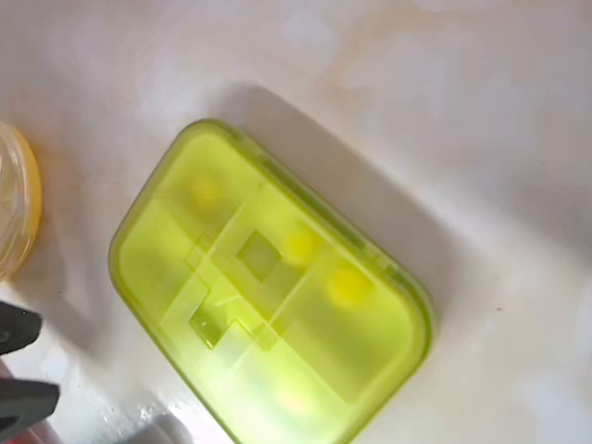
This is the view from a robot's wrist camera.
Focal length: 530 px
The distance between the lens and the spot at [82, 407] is 22 cm.
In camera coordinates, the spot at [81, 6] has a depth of 22 cm.
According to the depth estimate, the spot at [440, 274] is 18 cm from the camera.
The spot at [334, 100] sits 19 cm from the camera.
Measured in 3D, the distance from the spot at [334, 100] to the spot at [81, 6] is 13 cm.
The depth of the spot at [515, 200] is 17 cm.
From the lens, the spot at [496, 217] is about 17 cm away.
